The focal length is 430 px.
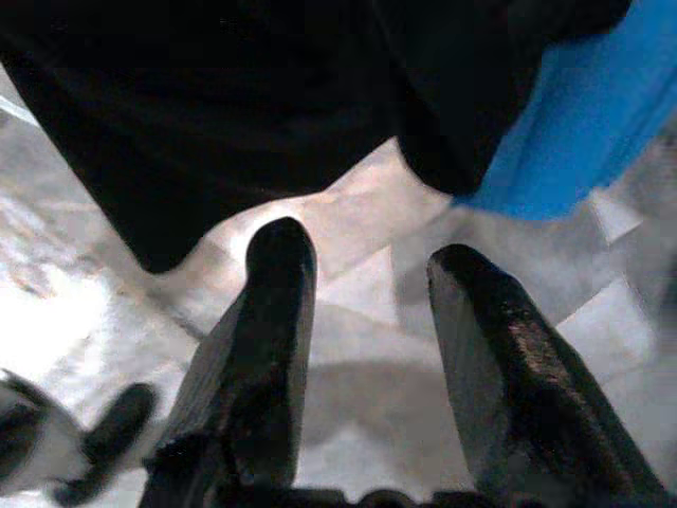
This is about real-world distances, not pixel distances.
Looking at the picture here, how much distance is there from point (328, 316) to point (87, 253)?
459 mm

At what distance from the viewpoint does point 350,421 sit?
66.7 centimetres

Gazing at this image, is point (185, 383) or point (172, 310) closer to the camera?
point (185, 383)

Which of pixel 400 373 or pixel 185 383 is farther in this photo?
pixel 400 373

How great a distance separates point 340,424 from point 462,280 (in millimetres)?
644

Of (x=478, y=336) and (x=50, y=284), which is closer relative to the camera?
(x=478, y=336)

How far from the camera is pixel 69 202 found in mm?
839

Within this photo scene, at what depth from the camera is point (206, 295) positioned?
74.5cm

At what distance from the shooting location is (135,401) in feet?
2.129

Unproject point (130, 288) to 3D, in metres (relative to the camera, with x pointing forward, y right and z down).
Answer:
(0.754, -0.364, 0.070)

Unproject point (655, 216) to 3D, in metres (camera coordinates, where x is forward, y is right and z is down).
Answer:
(0.865, 0.644, -0.065)

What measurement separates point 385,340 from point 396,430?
14.1 cm

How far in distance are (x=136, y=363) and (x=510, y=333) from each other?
0.743 m

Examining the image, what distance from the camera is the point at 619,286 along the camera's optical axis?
0.795m

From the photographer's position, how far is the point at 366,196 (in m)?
0.851

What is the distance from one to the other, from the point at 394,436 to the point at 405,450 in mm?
26

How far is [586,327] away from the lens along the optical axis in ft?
2.483

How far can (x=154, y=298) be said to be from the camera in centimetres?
74.4

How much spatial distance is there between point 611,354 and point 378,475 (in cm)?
45.5

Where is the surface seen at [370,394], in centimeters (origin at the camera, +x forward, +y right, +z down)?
(68.6, 5.3, 23.3)

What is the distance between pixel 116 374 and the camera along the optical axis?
2.263ft
